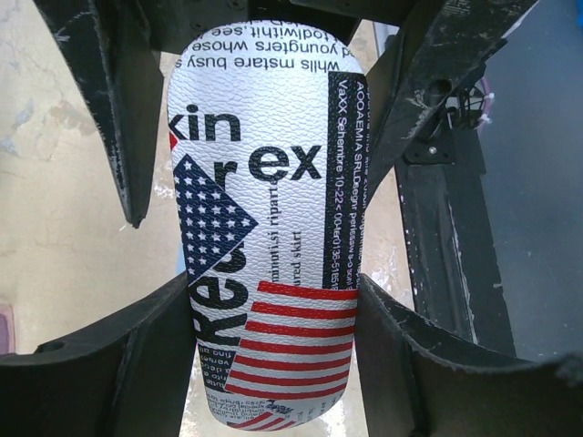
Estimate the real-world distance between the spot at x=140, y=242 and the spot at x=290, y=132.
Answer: about 0.332 m
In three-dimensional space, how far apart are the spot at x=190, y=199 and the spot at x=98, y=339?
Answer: about 0.044 m
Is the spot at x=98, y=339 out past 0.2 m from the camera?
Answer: no
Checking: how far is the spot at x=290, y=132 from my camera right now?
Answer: about 0.100 m
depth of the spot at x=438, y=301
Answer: about 0.409 m
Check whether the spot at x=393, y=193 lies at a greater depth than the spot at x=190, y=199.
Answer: yes
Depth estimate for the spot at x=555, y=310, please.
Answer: about 0.424 m
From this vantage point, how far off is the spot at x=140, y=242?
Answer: about 0.383 m
